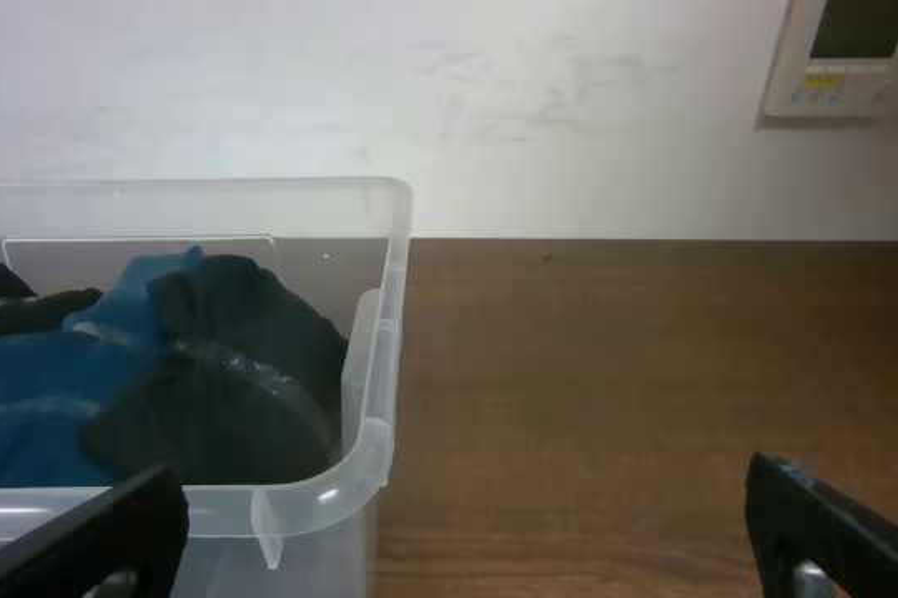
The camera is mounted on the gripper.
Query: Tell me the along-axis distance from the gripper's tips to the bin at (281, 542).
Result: About 3.5 cm
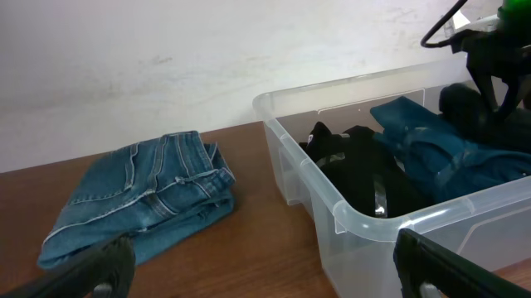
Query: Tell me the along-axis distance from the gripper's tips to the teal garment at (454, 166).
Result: About 19.0 cm
